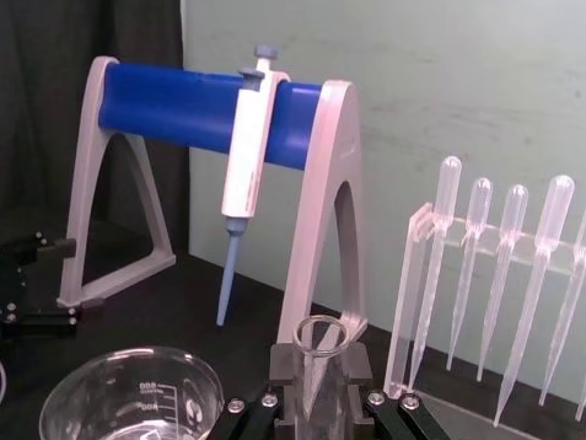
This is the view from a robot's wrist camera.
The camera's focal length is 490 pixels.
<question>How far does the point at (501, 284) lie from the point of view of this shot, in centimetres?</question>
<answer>~35.8 centimetres</answer>
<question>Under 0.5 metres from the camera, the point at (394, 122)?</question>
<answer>no</answer>
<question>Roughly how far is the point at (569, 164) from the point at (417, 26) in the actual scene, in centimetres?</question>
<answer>~29.0 centimetres</answer>
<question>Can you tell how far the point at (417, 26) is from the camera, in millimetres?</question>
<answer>~709 millimetres</answer>
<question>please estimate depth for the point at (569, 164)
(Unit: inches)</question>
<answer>~26.2 inches</answer>
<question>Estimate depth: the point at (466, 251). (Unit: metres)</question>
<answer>~0.354 metres</answer>
